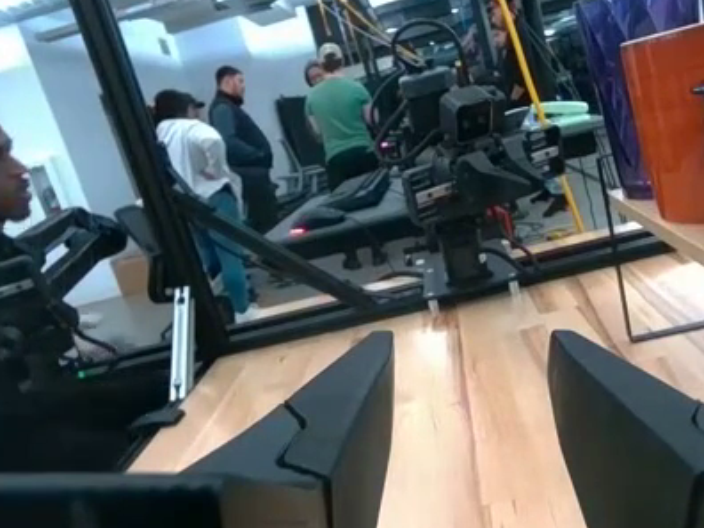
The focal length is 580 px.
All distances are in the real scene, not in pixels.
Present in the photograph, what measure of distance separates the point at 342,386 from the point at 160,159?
723mm

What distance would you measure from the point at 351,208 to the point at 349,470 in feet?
3.967

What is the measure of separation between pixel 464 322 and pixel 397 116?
247 mm

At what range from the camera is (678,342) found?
489 mm

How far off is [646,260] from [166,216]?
61.0cm

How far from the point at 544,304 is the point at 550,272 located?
0.104m

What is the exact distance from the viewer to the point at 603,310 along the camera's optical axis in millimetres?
588

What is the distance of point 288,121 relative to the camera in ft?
11.678

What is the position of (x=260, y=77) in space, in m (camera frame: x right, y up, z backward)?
(-0.608, 1.276, -4.020)

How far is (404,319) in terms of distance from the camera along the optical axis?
72.9 cm

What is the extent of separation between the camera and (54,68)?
13.951 feet

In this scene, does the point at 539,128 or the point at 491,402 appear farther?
the point at 539,128

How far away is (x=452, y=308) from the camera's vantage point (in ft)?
2.381

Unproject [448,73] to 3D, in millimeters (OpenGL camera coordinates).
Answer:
(107, 209, -621)

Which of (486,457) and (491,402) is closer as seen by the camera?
(486,457)

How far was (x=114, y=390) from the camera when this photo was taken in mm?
864

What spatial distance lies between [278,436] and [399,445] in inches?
16.56

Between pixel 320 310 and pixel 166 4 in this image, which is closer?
pixel 320 310

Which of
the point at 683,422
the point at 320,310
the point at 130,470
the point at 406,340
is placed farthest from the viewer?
the point at 320,310

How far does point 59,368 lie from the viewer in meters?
0.886

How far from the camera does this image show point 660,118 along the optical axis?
323 mm

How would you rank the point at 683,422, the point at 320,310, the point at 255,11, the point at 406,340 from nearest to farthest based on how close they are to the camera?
1. the point at 683,422
2. the point at 406,340
3. the point at 320,310
4. the point at 255,11

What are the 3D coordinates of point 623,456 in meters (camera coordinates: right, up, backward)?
(0.036, -0.026, -0.073)
